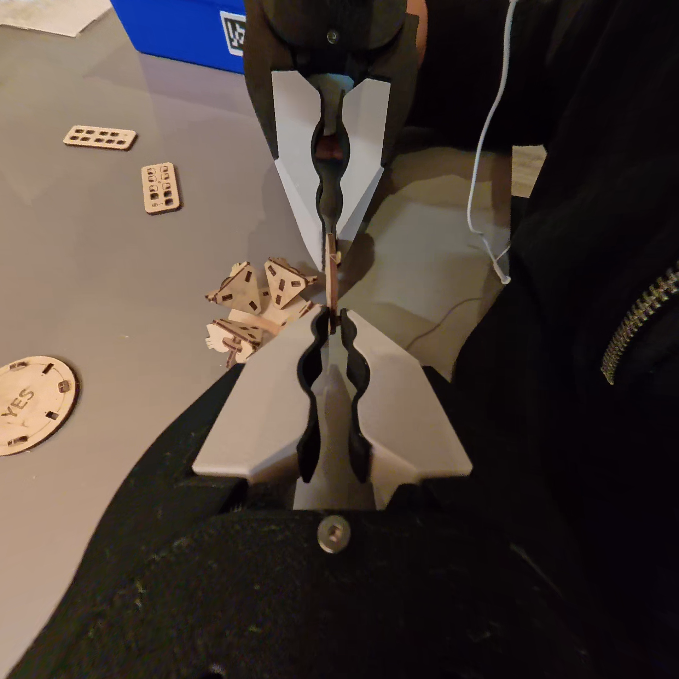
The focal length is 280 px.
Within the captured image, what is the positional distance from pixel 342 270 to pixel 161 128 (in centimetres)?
22.5

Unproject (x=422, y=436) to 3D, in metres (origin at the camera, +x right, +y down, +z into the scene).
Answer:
(0.021, 0.025, 0.072)

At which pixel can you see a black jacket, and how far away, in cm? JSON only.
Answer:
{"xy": [587, 220], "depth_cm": 12.3}

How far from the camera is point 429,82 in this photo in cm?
23.8

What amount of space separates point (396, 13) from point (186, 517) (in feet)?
0.726

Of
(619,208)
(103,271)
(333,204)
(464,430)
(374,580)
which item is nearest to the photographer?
(374,580)

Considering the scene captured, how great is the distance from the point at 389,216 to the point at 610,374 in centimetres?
18.2

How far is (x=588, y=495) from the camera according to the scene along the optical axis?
0.116 m

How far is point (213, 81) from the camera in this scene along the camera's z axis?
295mm

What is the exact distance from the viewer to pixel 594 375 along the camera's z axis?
10.3 cm

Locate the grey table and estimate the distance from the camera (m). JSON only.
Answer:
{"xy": [110, 264], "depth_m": 0.196}

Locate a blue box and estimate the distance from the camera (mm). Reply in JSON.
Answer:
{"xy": [184, 29], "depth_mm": 279}

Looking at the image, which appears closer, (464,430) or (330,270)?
(464,430)

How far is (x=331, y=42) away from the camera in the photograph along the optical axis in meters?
0.141

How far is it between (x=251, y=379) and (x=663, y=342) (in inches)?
4.61

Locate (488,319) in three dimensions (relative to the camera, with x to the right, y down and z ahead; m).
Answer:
(0.096, -0.013, 0.184)

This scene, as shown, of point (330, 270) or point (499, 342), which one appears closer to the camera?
point (330, 270)

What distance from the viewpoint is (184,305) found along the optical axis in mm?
186

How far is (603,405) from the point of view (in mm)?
97

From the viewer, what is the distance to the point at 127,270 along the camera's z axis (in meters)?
0.195
